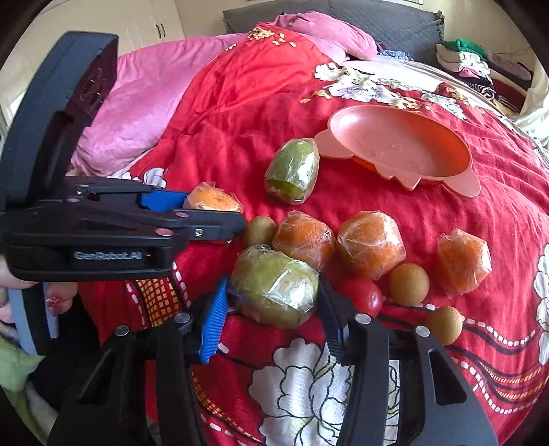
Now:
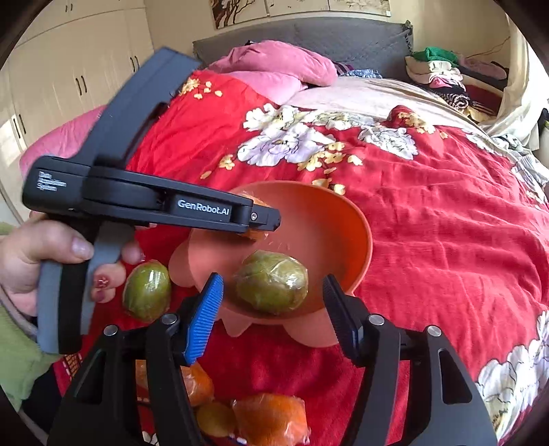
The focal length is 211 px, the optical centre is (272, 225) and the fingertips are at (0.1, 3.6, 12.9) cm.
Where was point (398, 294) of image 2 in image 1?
[489, 186]
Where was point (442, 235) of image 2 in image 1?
[498, 166]
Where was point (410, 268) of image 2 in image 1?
[487, 176]
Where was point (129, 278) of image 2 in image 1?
[282, 150]
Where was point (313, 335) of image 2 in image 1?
[469, 186]
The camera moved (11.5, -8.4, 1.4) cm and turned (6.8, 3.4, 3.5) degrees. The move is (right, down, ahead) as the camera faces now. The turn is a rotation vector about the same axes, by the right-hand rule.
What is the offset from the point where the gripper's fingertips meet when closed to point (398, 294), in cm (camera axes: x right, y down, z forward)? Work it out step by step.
In image 1: (489, 186)
Lens distortion: too large to triangulate
Estimated depth: about 12.3 cm
Right of the camera: about 8.9 cm
Down from the camera: about 4.8 cm
Offset = (right, down, depth) - fingertips = (8.9, 4.8, 12.3) - (0.1, 3.6, 12.9) = (8.8, 1.2, -0.6) cm
Would closing now pinch that exact spot? no
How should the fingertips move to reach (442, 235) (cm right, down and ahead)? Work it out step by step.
In image 1: (498, 166)
Lens distortion: too large to triangulate
Estimated depth: about 14.8 cm
Right of the camera: about 15.8 cm
Down from the camera: about 0.9 cm
Offset = (right, down, depth) - fingertips = (15.8, 0.9, 14.8) - (0.1, 3.6, 12.9) = (15.7, -2.7, 1.9) cm
Would closing now pinch that exact spot? no
